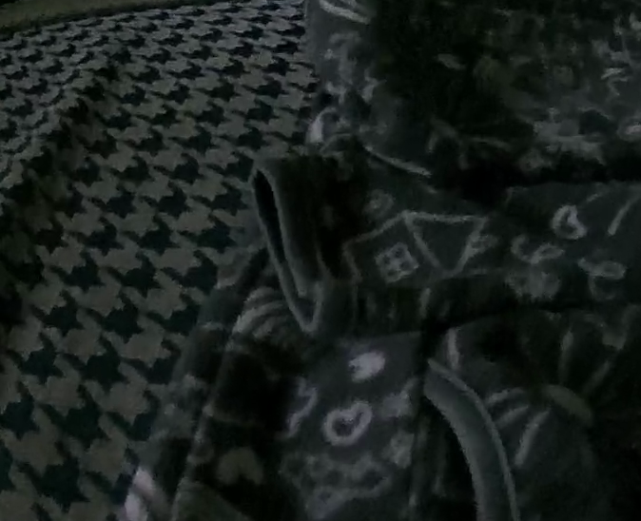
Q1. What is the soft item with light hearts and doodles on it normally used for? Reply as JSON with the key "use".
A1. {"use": "wearing as clothing"}

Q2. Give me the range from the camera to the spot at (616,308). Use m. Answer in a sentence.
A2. The image puts the spot at (616,308) at a depth of 0.186 m.

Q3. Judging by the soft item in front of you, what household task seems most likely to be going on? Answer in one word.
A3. Folding

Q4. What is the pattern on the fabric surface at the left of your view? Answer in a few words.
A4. Houndstooth check

